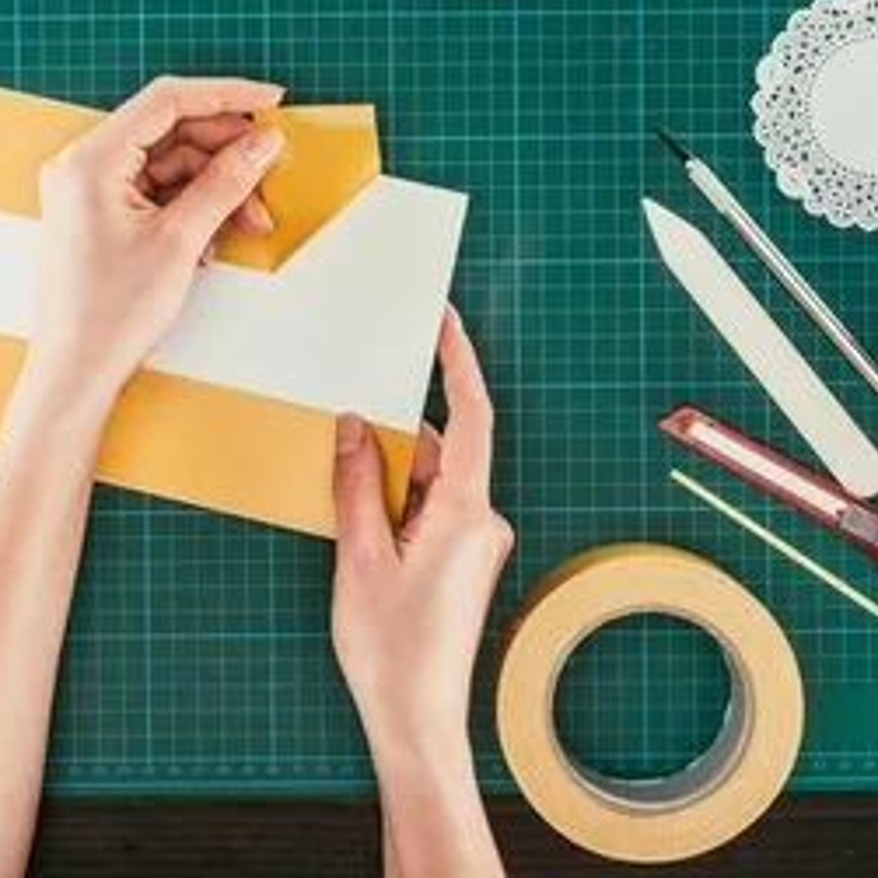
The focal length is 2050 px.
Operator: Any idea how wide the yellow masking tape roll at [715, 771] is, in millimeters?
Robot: In reality, the yellow masking tape roll at [715, 771] is 126mm wide.
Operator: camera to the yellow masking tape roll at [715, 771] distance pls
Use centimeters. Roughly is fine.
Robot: Relative to the camera, the yellow masking tape roll at [715, 771] sits at a depth of 82cm.
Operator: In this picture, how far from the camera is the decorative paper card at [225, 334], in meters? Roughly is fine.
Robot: The decorative paper card at [225, 334] sits 0.83m from the camera.
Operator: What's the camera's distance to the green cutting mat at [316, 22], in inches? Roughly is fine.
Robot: Looking through the camera, the green cutting mat at [316, 22] is about 33in away.
